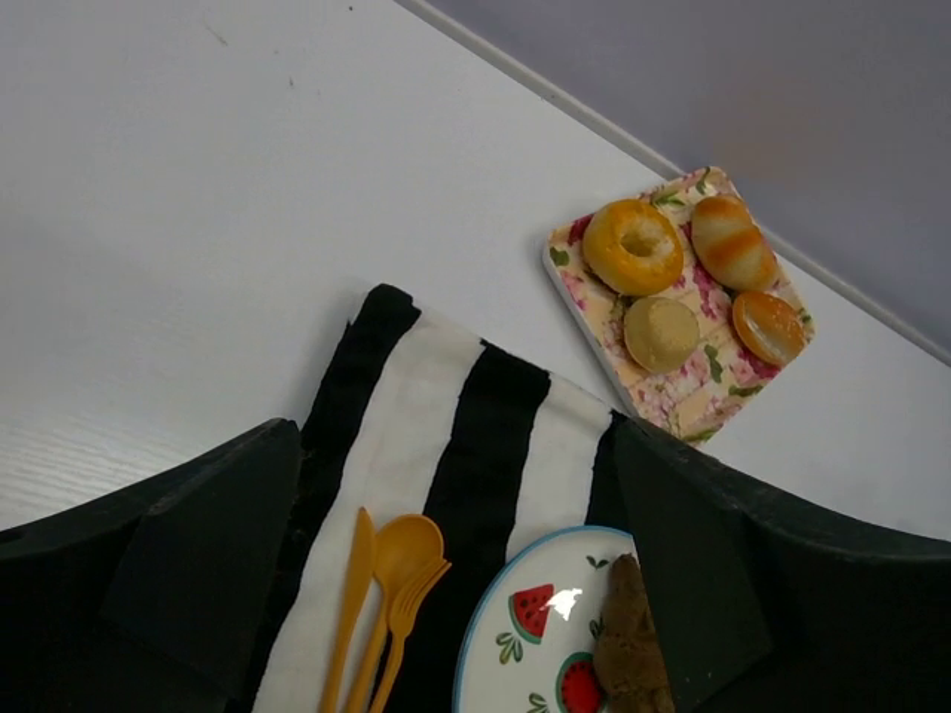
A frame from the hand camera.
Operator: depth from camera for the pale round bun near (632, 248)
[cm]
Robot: 48.8 centimetres
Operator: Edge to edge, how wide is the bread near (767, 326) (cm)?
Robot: 5.4 centimetres
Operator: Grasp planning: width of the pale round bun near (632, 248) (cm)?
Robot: 8.5 centimetres
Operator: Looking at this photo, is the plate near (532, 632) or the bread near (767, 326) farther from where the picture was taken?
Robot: The bread
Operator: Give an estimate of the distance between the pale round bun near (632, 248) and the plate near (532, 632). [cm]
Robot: 30.9 centimetres
